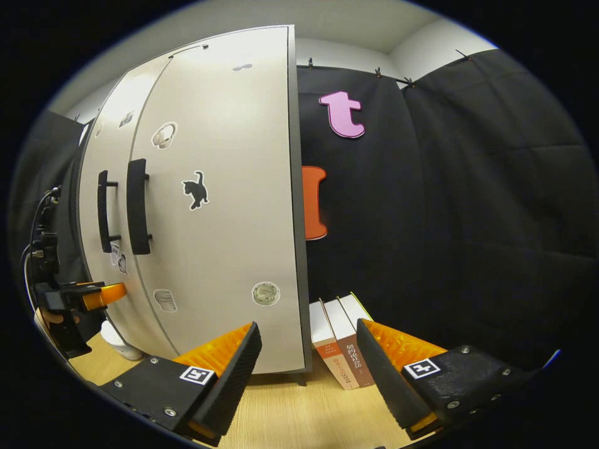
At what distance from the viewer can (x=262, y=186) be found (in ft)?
0.93

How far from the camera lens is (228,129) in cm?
25.9

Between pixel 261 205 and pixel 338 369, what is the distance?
0.41 meters

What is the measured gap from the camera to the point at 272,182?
0.937ft

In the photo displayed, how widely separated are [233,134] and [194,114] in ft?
0.28

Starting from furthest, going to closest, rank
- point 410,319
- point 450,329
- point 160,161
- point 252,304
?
point 410,319 > point 450,329 > point 252,304 > point 160,161

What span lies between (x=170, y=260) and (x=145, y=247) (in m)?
0.05

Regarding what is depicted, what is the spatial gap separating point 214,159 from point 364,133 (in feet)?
2.49

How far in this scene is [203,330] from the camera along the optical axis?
0.28 m

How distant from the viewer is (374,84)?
78.9cm

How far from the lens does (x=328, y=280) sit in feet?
2.61

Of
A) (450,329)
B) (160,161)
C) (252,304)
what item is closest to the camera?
(160,161)

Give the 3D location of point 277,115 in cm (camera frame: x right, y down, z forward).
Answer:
(-3.5, -19.9, 27.8)

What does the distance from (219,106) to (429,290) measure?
1.04 metres

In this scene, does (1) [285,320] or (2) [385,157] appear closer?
(1) [285,320]

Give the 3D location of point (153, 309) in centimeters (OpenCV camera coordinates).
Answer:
(-25.8, 16.8, 25.4)

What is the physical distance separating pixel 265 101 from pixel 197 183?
186mm

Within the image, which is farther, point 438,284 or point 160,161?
point 438,284

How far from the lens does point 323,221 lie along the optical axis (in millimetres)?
787

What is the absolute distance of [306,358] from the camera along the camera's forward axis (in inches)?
13.30

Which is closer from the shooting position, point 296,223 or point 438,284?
point 296,223

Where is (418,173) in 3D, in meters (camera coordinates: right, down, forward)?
(0.548, -0.274, 0.788)

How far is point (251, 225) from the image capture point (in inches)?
11.14
